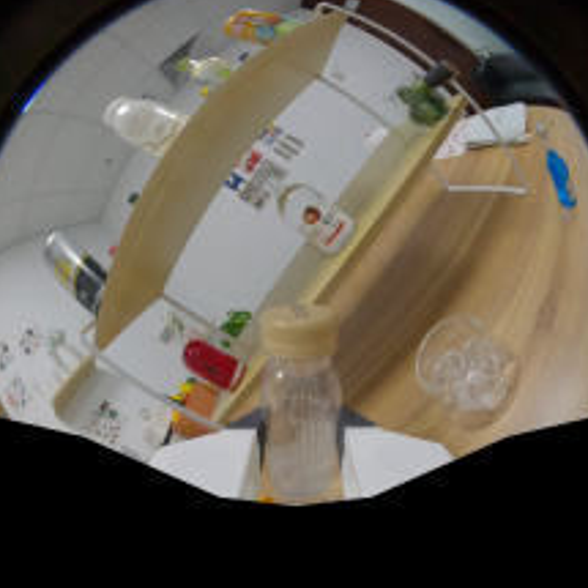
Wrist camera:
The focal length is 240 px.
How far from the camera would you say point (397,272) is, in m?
I'd estimate 0.390 metres.
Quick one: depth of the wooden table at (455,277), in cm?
It's 26.0 centimetres away.
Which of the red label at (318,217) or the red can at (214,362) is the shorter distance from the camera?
Looks like the red label.
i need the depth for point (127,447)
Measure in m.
Maybe 0.608 metres.
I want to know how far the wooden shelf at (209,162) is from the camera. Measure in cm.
It's roughly 22.1 centimetres from the lens.
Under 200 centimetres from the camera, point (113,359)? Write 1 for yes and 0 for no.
1
